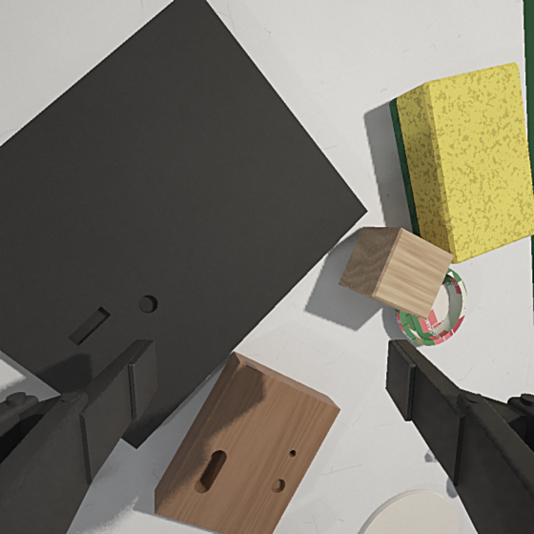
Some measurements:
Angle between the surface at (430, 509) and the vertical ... 90 deg
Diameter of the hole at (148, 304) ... 0.01 m
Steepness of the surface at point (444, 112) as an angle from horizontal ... 0 deg
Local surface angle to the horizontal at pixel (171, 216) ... 0 deg
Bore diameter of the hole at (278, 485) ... 0.01 m
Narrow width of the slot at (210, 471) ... 0.01 m
